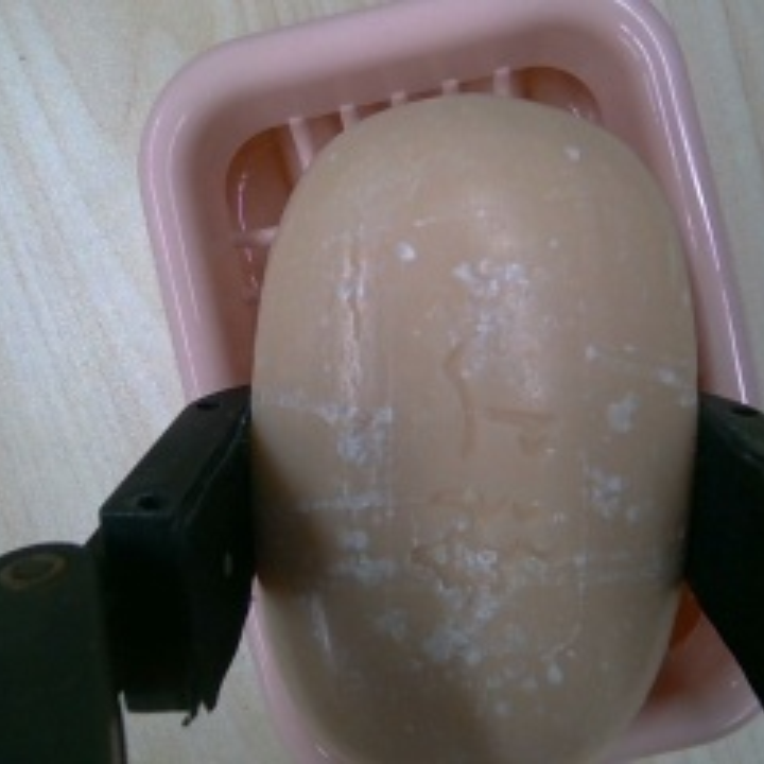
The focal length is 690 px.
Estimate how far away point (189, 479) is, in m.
0.069
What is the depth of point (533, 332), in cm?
6.9
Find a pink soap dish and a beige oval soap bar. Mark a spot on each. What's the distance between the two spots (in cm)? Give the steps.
Pink soap dish: at (272, 90), depth: about 10.5 cm
Beige oval soap bar: at (475, 412), depth: about 6.9 cm
Difference in the image plane: about 5.4 cm
Depth difference = 10.5 - 6.9 = 3.6 cm
Distance = sqrt(difference in the image plane^2 + depth difference^2) = sqrt(5.4^2 + 3.6^2) = 6.5 cm
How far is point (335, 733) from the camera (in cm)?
7.9
